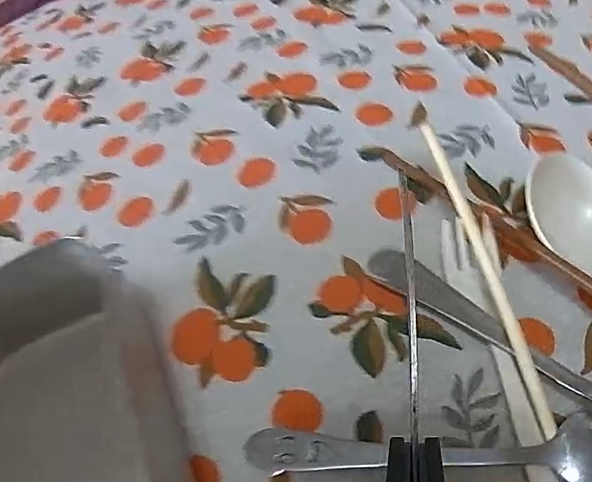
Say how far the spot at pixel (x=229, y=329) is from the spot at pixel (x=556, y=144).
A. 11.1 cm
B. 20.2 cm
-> B
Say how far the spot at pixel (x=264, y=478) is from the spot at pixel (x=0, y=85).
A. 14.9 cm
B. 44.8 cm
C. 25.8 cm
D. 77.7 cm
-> B
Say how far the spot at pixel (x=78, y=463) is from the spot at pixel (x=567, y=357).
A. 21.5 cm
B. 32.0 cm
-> A
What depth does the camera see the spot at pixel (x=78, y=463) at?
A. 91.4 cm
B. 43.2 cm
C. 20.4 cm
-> C
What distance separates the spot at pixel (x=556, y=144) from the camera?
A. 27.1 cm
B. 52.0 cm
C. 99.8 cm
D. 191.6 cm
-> A
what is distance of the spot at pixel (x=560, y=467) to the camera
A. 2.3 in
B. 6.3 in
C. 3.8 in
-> B
